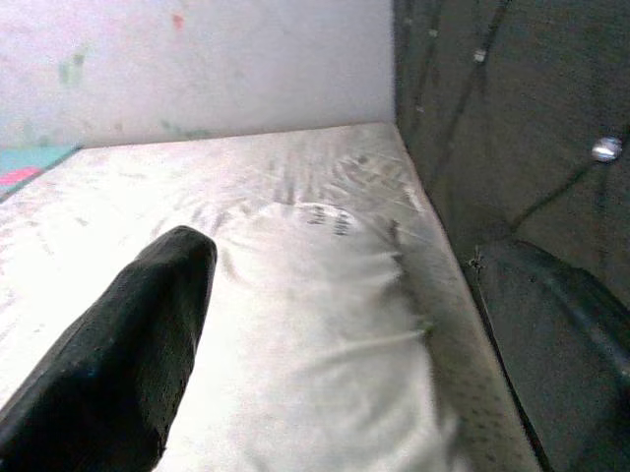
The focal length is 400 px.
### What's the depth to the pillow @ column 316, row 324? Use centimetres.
I'd say 44.7 cm.

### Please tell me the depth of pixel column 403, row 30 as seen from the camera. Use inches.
The camera is 43.3 in from pixel column 403, row 30.

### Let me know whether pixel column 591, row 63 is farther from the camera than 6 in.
yes

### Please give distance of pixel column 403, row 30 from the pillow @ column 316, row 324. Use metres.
Around 0.955 m.

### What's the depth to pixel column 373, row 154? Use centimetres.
About 118.7 cm.

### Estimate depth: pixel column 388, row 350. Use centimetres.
Estimated at 41.7 cm.

